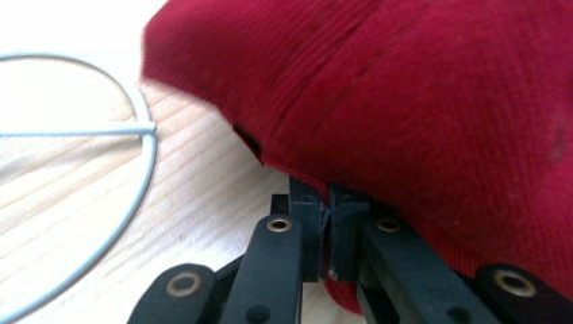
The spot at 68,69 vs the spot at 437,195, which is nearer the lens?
the spot at 437,195
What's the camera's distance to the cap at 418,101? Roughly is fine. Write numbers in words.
seven centimetres
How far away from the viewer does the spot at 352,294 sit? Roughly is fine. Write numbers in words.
nine centimetres
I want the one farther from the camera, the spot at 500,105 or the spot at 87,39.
the spot at 87,39
